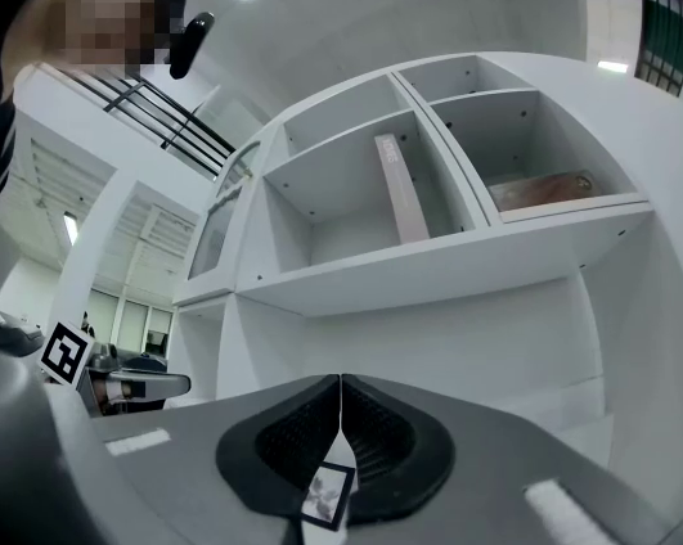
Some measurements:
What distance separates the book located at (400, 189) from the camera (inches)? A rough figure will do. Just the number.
11
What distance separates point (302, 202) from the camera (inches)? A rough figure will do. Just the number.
22
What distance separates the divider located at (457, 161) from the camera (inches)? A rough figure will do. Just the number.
9
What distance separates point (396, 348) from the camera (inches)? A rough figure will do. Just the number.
16
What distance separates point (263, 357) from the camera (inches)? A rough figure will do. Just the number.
14
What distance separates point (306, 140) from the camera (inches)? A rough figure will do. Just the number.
26
